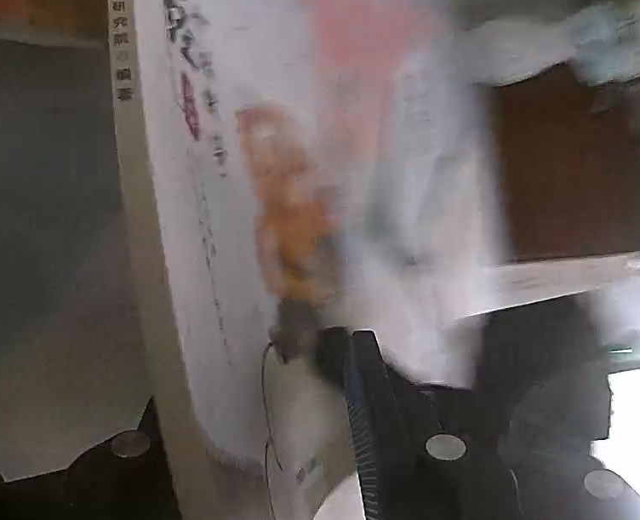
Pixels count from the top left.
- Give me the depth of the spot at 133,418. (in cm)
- Depth: 15.5 centimetres.
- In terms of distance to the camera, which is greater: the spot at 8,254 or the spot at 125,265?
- That would be the spot at 125,265.
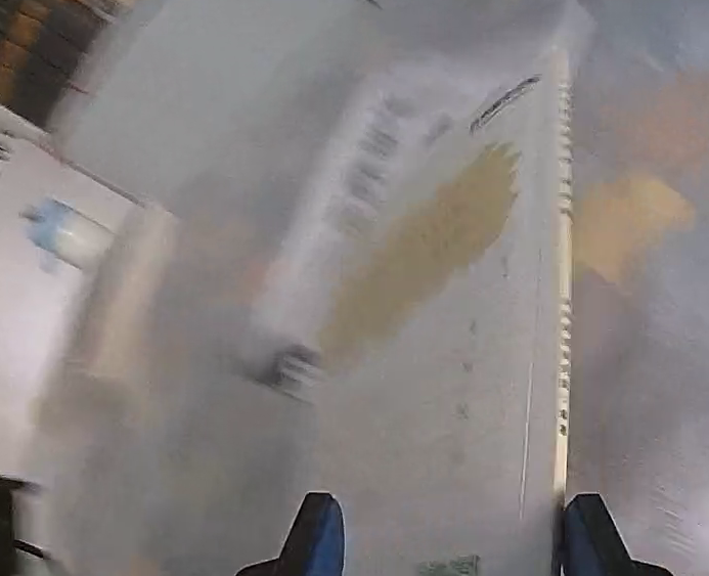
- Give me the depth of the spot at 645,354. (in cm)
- Depth: 17.1 centimetres.
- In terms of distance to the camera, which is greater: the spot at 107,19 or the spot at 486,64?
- That would be the spot at 107,19.
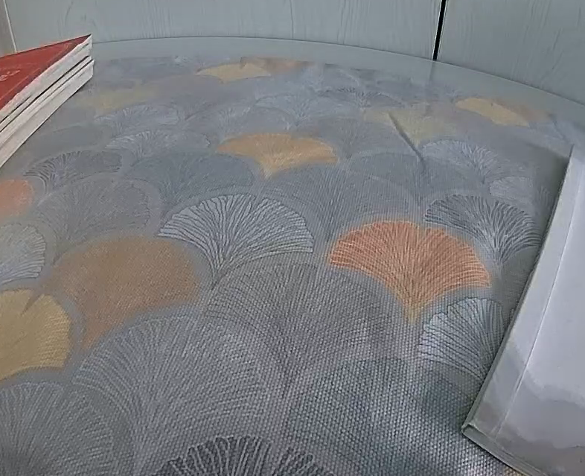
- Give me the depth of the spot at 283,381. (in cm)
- Depth: 12.0 centimetres.
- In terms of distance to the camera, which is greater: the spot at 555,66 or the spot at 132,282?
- That would be the spot at 555,66.
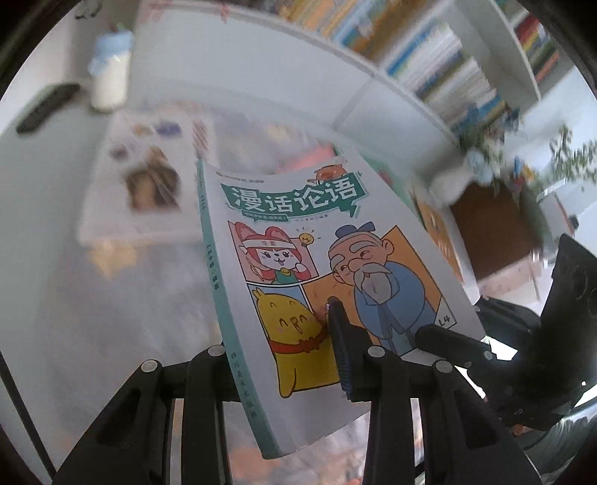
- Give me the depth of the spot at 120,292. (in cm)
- Depth: 14.9 centimetres.
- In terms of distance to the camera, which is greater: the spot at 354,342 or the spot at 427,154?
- That would be the spot at 427,154.
